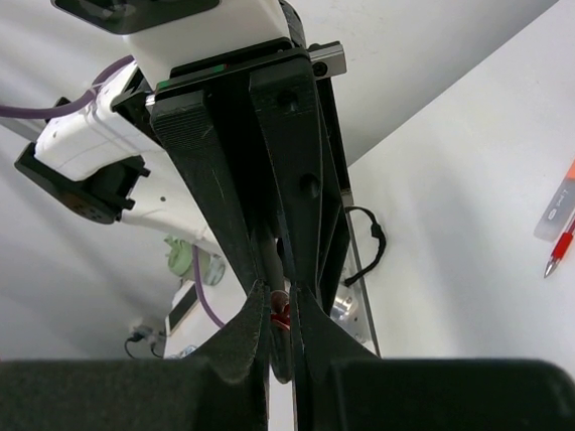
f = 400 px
the spot at column 306, row 54 distance to camera (inches) ... 5.5
distance from camera to the spot at column 100, row 150 (inches) ... 14.4
lens-to-spot at column 6, row 25 distance (inches) ... 27.0
